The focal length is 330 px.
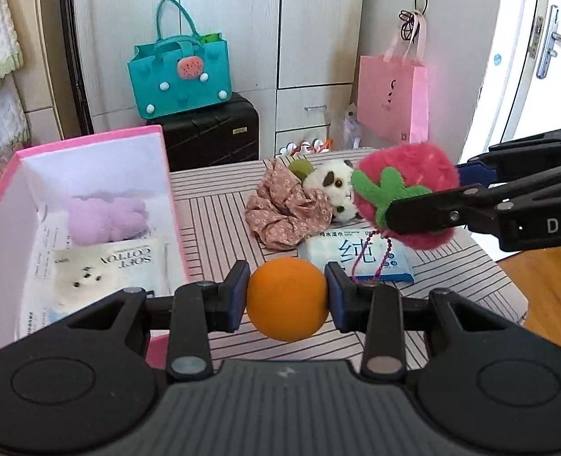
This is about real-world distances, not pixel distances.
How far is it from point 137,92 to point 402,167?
895 millimetres

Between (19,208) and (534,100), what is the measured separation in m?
1.167

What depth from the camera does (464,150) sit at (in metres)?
0.815

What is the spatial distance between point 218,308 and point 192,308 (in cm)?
1.3

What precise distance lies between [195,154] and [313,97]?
0.578 m

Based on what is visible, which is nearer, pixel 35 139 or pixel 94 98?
pixel 94 98

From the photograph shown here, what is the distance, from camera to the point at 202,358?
0.223ft

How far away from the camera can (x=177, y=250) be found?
369mm

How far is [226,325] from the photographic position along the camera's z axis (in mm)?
106

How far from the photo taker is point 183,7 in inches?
34.08

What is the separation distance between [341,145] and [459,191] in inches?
50.05

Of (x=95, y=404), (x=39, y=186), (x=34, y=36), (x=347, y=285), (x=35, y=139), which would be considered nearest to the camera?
(x=95, y=404)

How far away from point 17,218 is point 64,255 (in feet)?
0.277

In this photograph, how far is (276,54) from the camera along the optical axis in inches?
43.18

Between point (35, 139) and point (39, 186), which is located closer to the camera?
point (39, 186)

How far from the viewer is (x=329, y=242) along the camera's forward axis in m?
0.384

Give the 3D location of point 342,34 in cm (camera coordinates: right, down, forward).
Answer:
(24.4, -74.8, 112.1)

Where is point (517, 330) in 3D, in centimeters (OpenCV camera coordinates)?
(5.8, 2.7, 6.5)

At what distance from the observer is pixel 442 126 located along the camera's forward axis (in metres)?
0.867

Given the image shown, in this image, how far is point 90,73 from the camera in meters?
0.885

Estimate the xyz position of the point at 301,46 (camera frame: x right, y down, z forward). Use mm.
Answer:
(79, -670, 1105)

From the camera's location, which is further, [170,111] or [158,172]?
[170,111]

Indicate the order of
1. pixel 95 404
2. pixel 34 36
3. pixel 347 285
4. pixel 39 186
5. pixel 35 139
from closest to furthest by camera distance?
1. pixel 95 404
2. pixel 347 285
3. pixel 39 186
4. pixel 34 36
5. pixel 35 139
